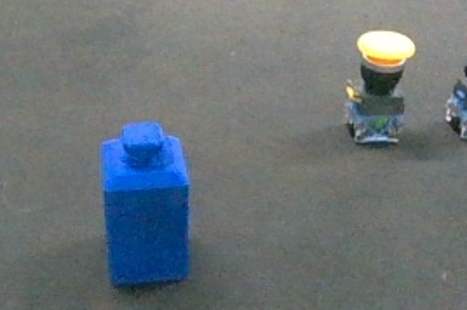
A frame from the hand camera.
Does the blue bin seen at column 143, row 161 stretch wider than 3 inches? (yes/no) no
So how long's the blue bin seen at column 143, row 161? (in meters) 0.093 meters
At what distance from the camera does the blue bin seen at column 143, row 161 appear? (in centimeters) 37.5 centimeters
